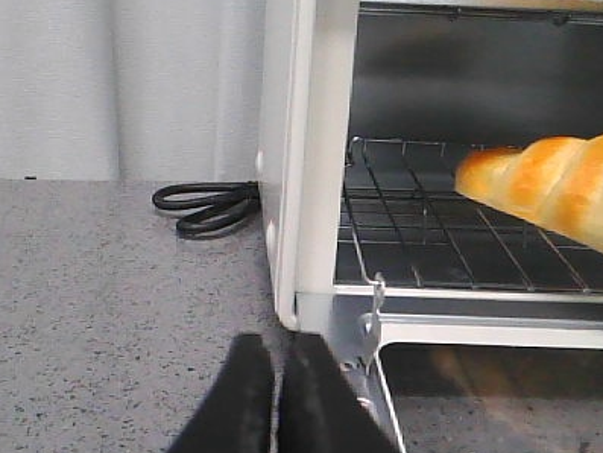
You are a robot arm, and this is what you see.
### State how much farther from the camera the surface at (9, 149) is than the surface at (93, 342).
roughly 20.4 cm

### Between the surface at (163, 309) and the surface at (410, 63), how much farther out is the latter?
roughly 11.5 cm

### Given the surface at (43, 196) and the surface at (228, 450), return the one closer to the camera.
the surface at (228, 450)

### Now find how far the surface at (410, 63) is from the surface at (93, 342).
roughly 30.0 cm

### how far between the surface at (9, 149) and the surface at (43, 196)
roughly 5.6 cm

